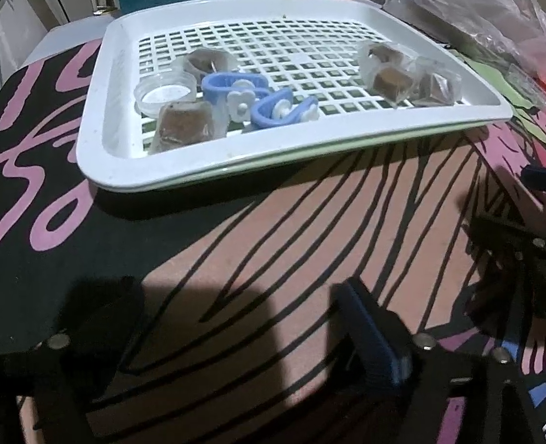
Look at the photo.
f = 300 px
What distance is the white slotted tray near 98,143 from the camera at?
Approximately 117 millimeters.

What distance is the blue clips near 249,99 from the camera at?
Approximately 151 millimeters.

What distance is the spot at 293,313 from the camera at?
Approximately 120 millimeters.

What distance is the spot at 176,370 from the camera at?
Approximately 102 millimeters.

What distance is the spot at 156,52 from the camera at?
Approximately 219 millimeters.

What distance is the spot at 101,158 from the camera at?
Approximately 112 millimeters.

